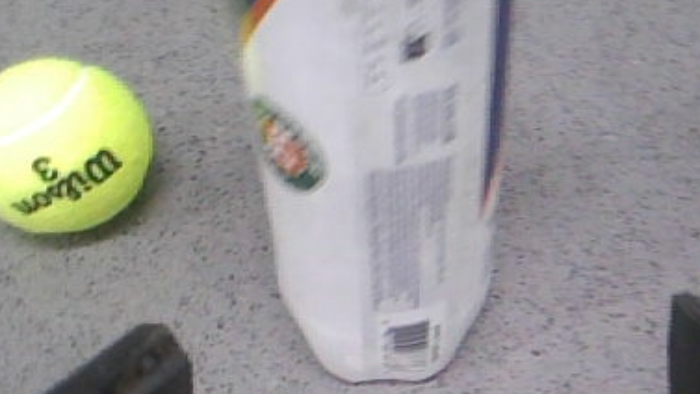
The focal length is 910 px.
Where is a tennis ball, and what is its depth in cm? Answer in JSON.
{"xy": [56, 145], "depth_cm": 32.9}
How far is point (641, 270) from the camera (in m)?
0.362
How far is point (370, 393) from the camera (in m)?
0.322
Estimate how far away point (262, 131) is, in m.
0.249
